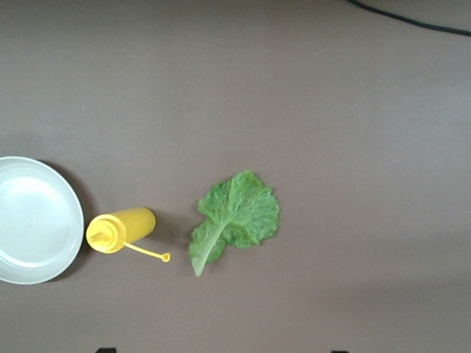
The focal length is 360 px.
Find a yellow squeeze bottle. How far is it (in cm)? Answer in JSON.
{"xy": [119, 230], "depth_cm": 43.9}
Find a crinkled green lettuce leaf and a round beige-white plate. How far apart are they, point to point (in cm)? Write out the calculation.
Crinkled green lettuce leaf: pixel (235, 219), depth ≈ 55.2 cm
Round beige-white plate: pixel (19, 219), depth ≈ 57.1 cm
Gap in the image plane ≈ 34.3 cm
Depth gap = 57.1 - 55.2 = 1.9 cm
Distance = √(gap in the image plane² + depth gap²) = √(34.3² + 1.9²) = 34.4 cm
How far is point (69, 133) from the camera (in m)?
0.558
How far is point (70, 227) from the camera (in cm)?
57.0
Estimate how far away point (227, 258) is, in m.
0.584
